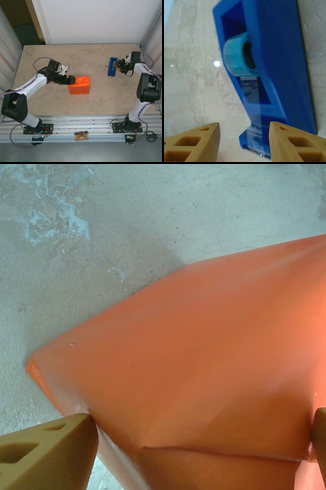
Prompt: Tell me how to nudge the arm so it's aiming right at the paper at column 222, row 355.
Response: 0.3 in right, 1.0 in up.

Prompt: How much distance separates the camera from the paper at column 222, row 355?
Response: 3.4 in.

